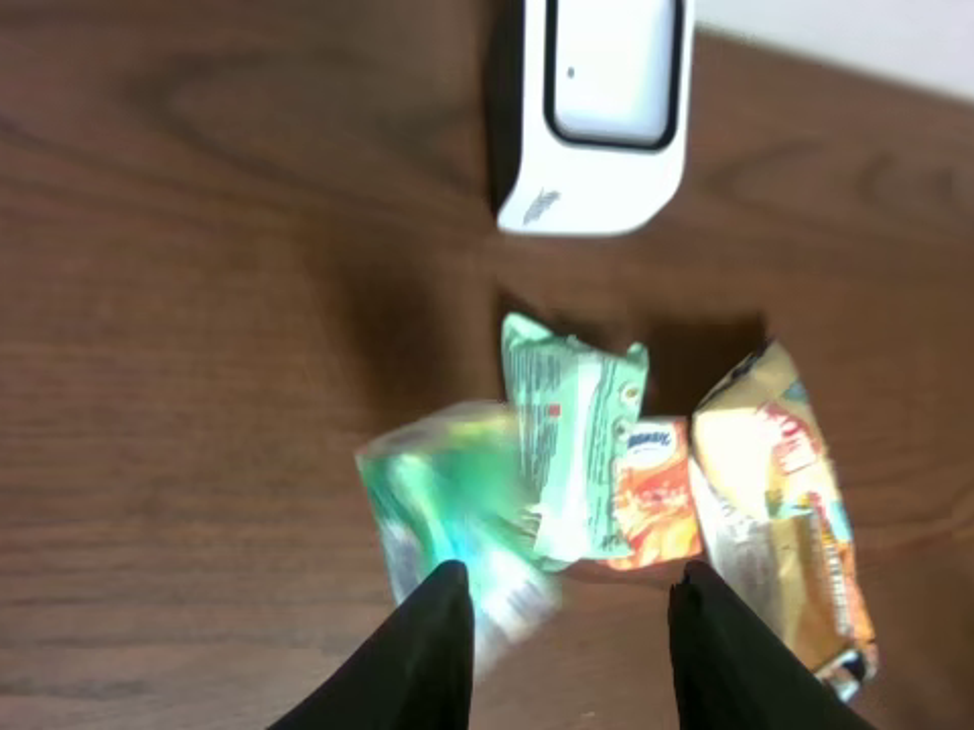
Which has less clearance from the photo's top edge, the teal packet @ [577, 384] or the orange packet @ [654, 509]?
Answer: The teal packet
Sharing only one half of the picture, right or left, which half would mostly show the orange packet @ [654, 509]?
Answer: Right
